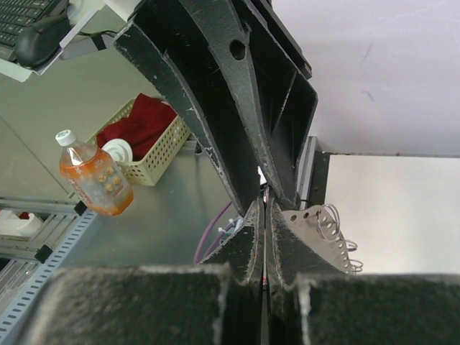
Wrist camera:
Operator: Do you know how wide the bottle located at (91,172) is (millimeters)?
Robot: about 91 millimeters
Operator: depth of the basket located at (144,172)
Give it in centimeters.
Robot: about 69.4 centimeters
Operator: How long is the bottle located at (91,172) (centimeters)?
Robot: about 19.6 centimeters
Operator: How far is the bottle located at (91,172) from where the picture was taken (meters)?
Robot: about 0.591 meters
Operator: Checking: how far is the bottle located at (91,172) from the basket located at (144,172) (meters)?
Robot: about 0.120 meters
